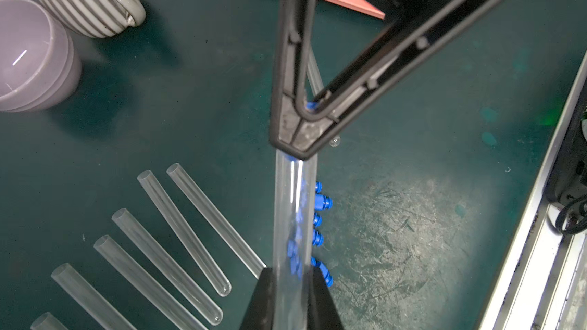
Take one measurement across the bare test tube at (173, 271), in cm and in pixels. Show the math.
Real size ≈ 15.3 cm
Edge pixels: (116, 211), (220, 321)
Apparent size = √((220 − 116)² + (321 − 211)²) = 151 px
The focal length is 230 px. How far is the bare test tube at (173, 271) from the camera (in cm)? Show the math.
Distance = focal length × real size / apparent size = 230 × 15.3 / 151 = 23.3 cm
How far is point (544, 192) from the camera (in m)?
0.242
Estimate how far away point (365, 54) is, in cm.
6.5
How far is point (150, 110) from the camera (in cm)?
26.9
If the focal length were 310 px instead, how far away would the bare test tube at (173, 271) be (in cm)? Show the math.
Distance = focal length × real size / apparent size = 310 × 15.3 / 151 = 31.4 cm
